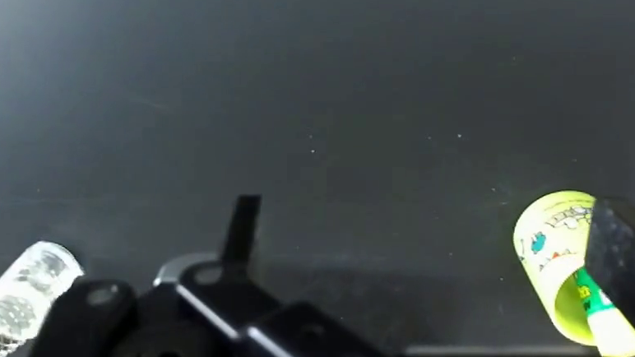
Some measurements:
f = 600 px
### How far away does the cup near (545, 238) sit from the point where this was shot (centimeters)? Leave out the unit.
47.8

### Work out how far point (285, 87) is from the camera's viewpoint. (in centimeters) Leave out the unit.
47.6

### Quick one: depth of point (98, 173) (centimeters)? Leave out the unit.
51.1

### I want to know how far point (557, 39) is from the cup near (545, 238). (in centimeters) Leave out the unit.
15.5

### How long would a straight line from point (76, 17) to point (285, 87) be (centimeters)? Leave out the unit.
16.7

